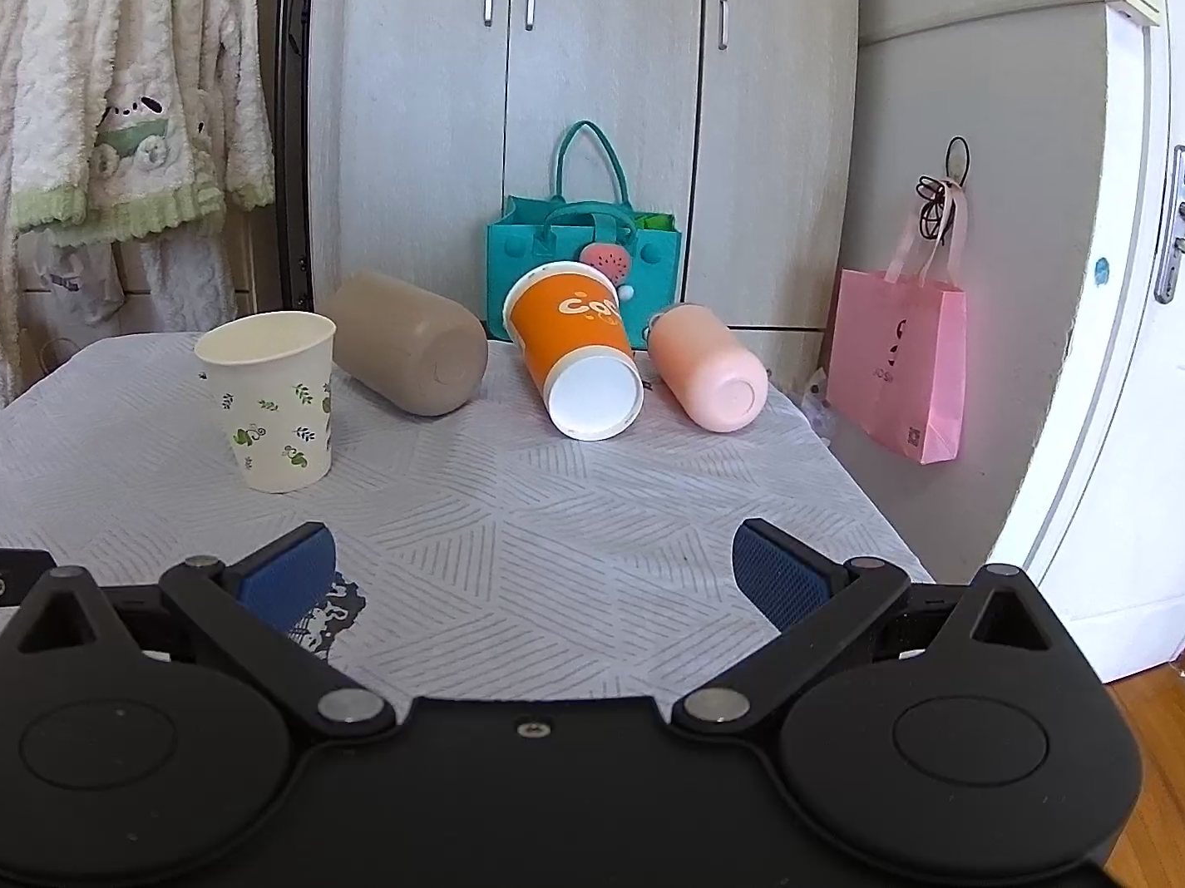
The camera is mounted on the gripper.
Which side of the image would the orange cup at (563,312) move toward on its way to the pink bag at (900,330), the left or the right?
right
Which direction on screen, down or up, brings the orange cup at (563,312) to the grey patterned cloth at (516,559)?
down
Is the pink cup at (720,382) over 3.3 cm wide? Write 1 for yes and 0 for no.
1
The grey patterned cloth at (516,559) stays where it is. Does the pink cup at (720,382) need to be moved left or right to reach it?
left
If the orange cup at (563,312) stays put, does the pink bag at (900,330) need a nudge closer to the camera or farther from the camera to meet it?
closer
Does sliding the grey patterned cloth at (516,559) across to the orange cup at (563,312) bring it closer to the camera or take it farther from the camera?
farther
